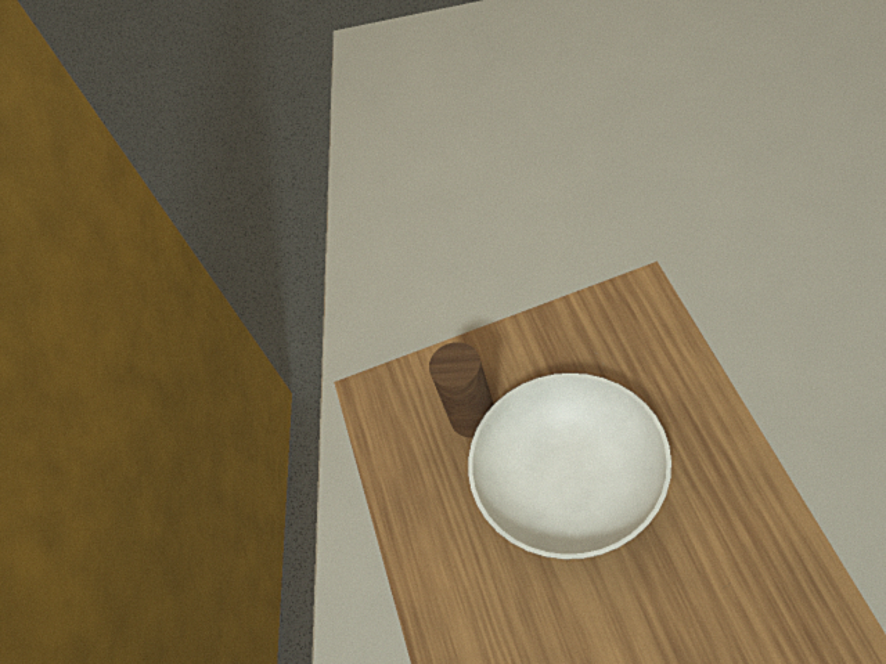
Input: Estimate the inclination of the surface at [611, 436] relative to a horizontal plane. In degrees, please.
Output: about 28°
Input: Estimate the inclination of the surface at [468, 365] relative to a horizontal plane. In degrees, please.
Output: about 0°
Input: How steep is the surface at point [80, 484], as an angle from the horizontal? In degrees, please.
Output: about 90°
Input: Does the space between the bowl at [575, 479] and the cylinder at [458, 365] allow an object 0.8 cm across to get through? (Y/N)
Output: N
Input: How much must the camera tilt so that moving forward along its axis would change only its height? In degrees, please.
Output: about 35°
